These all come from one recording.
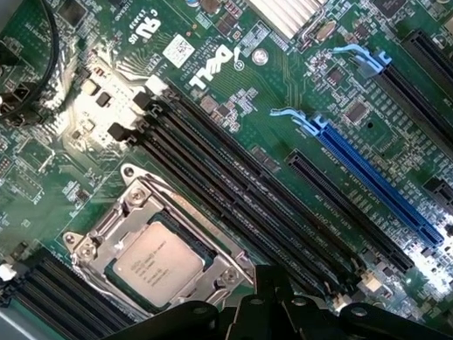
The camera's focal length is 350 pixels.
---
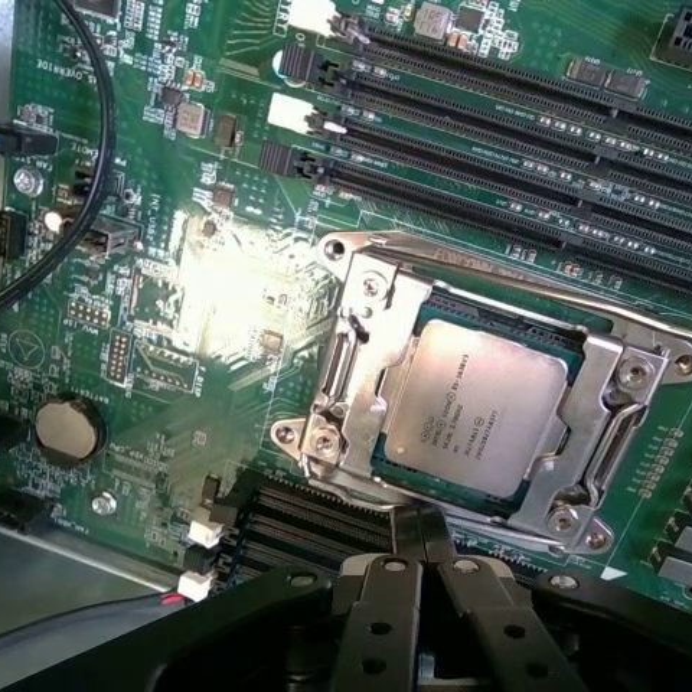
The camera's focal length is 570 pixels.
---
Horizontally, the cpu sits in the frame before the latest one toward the left.
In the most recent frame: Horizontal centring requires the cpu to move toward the left.
